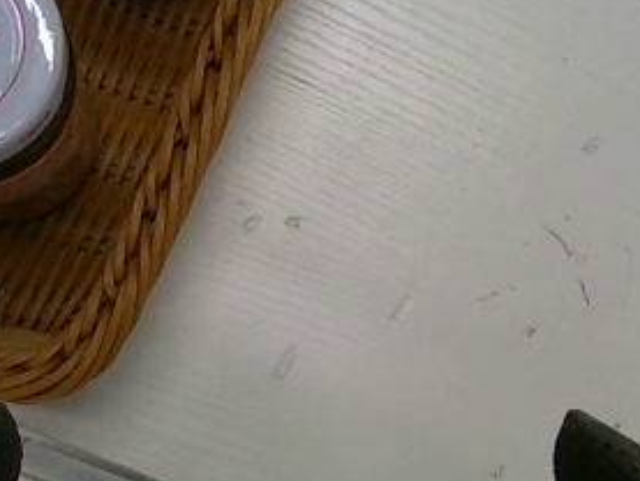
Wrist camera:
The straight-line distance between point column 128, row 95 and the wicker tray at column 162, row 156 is 6.5 cm.
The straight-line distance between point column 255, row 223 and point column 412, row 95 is 7.6 cm.
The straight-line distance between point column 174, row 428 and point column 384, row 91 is 14.7 cm.
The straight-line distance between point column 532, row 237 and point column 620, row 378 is 6.5 cm.
